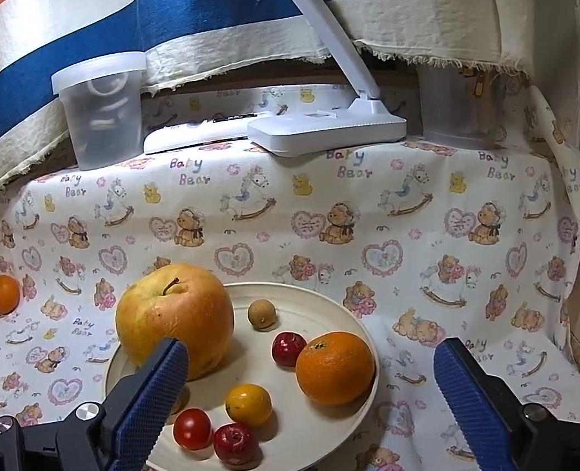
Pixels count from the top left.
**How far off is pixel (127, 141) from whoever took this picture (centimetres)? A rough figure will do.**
~30 centimetres

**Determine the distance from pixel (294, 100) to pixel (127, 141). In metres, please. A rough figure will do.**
~0.18 metres

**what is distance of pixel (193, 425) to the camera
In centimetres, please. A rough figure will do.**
~17 centimetres

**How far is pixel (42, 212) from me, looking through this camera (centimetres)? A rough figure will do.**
~29 centimetres

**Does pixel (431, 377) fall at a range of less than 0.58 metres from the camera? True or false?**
true

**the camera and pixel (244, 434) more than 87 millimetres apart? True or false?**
true

